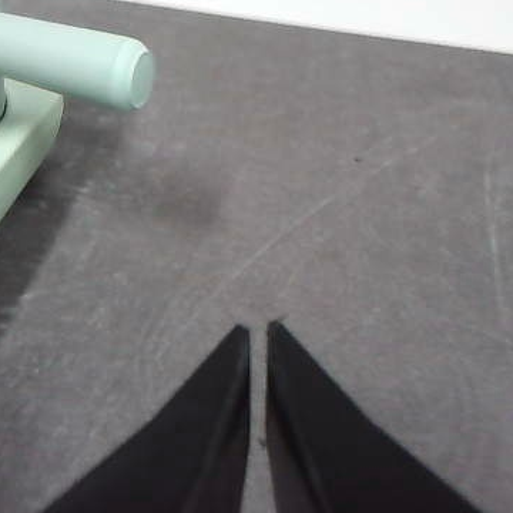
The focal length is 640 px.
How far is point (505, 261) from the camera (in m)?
0.38
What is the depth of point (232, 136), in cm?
47.1
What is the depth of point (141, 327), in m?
0.30
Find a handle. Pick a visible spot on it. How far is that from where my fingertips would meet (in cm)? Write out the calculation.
Where the fingertips would meet: at (259, 346), depth ≈ 12.3 cm
Handle: at (60, 59), depth ≈ 26.8 cm
Ahead = object depth - fingertip depth = 26.8 - 12.3 = 14.5 cm
Right of the fingertips ≈ -8.2 cm
Down from the fingertips ≈ -8.5 cm
Distance = sqrt(ahead^2 + right^2 + down^2) = sqrt(14.5^2 + (-8.2)^2 + (-8.5)^2) = 18.7 cm
